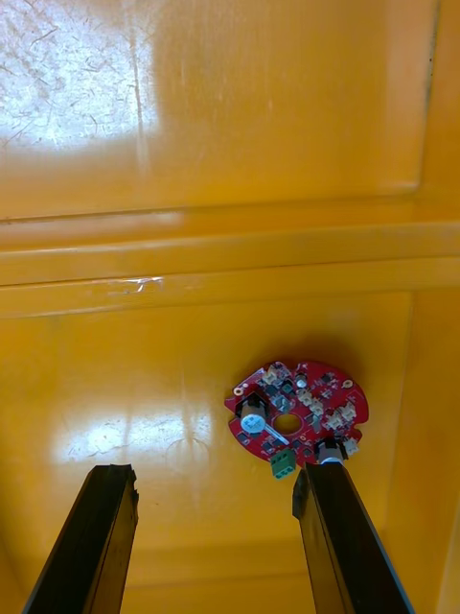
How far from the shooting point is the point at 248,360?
243 mm

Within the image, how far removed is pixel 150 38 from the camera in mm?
183

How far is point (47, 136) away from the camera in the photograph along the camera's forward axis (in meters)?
0.197

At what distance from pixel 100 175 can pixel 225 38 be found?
0.308 feet

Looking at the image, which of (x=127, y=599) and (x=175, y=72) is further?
(x=127, y=599)

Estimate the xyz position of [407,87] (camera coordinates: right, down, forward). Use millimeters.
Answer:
(98, -109, 194)

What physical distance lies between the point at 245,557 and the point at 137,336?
0.706 feet

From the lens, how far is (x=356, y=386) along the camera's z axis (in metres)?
0.236

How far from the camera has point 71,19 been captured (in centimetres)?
18.0

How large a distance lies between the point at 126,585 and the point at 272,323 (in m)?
0.259

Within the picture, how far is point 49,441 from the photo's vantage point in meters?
0.260

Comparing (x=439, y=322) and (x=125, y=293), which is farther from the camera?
(x=439, y=322)

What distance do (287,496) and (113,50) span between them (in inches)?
12.20

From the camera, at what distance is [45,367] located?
0.241 m

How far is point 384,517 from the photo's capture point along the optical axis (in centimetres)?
29.3

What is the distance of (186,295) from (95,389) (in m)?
0.126

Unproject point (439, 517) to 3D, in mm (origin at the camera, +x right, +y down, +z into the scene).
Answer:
(132, 133, 225)

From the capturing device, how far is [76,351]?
23.8cm

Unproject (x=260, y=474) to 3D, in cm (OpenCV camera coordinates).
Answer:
(2.9, 13.0, 27.7)

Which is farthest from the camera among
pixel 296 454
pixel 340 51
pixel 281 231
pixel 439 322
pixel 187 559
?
pixel 187 559

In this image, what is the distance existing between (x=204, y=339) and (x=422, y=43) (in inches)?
7.75

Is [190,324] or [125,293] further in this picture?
[190,324]

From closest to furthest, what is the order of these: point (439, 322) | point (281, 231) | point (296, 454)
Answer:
point (281, 231)
point (439, 322)
point (296, 454)
